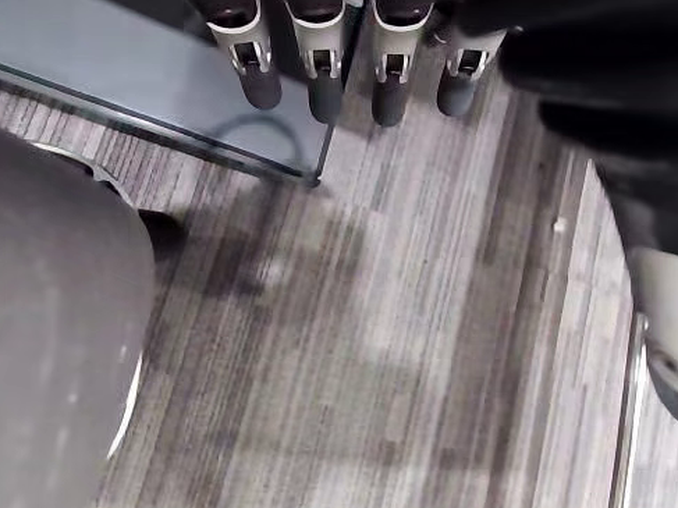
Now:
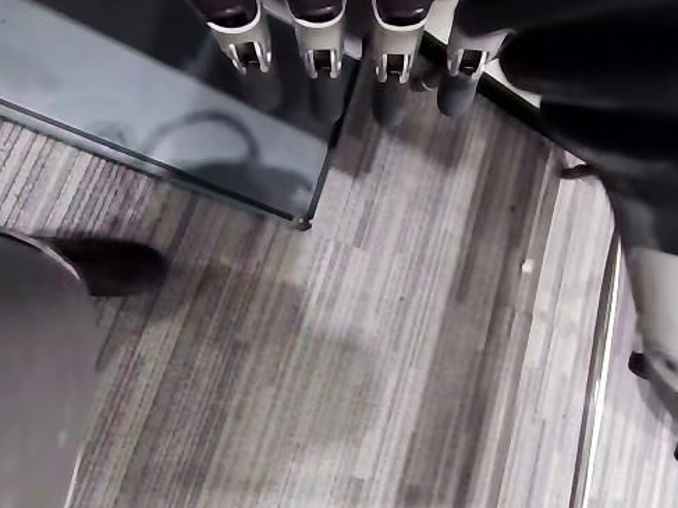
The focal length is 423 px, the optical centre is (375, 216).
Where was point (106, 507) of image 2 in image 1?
[142, 466]
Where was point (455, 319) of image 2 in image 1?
[484, 281]
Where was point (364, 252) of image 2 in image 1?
[382, 216]
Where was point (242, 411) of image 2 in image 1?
[269, 374]
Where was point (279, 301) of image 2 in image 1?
[298, 266]
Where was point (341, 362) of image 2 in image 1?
[366, 326]
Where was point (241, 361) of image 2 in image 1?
[264, 325]
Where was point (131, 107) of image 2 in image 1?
[131, 69]
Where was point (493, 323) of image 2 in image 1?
[525, 285]
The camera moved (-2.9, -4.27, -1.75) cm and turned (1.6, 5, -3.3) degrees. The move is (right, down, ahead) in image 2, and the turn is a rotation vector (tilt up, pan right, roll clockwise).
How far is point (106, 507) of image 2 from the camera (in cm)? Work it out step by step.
In image 1: (142, 466)
Lens distortion: small
Corrected for the turn = (142, 466) rotated by (-1.6, -5, 3.3) degrees = (71, 481)
Disparity in x = 71 - 106 = -35 px
Pixels from centre = 71 - 375 = -304 px
Depth = (focal length * move right - pixels from centre * move ahead) / disparity = (423 * (-2.9) - (-304) * (-1.75)) / (-35) = (-1226.7 - 532) / (-35) = -1758.7 / (-35) = 50.2 cm
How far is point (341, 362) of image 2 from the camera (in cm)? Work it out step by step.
In image 1: (366, 326)
Lens distortion: small
Corrected for the turn = (366, 326) rotated by (-1.6, -5, 3.3) degrees = (322, 338)
Disparity in y = 338 - 362 = -24 px
Pixels from centre = 338 - 216 = 122 px
Depth = (focal length * move down - pixels from centre * move ahead) / disparity = (423 * (-4.27) - 122 * (-1.75)) / (-24) = (-1806.21 - (-213.5)) / (-24) = -1592.71 / (-24) = 66.4 cm
